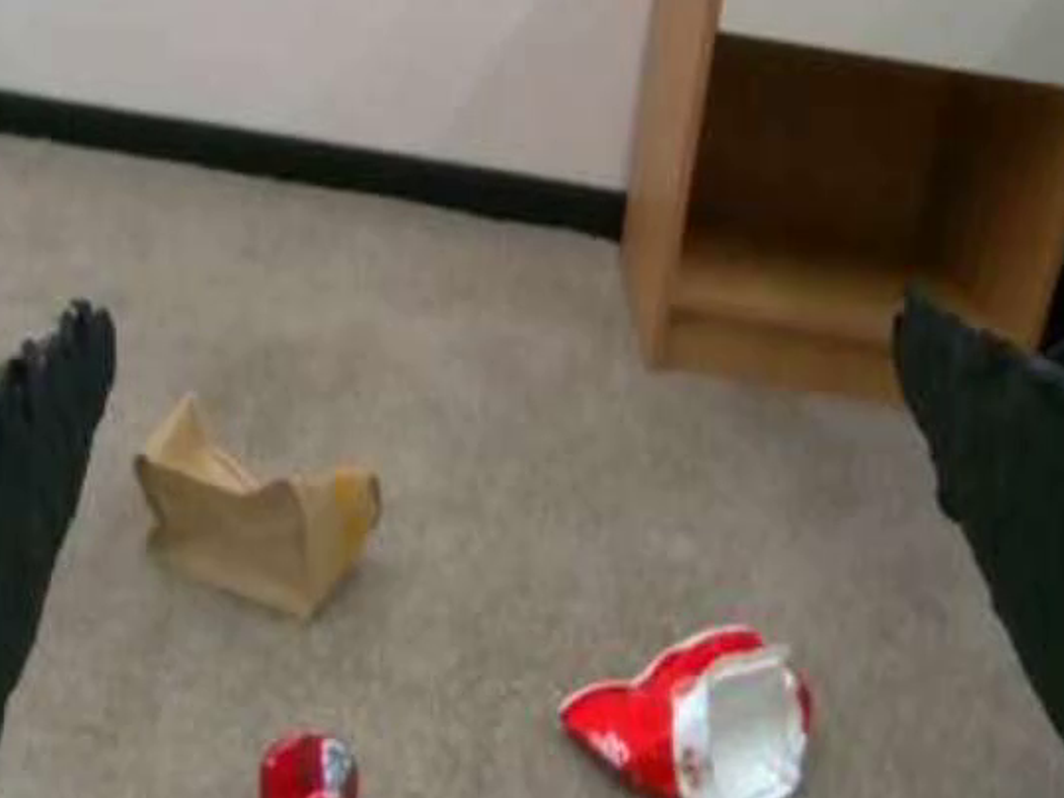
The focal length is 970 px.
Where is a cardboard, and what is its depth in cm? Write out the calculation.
Location: (255, 530)
Edges: (134, 464), (362, 558)
Span in pixels = √((362 - 134)² + (558 - 464)²) = 247 px
Actual span ≈ 17.0 cm
Depth = focal length · actual span / span in pixels = 970 · 17.0 / 247 = 66.8 cm
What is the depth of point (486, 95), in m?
1.315
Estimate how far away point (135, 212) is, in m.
1.232
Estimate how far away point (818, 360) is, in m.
1.052
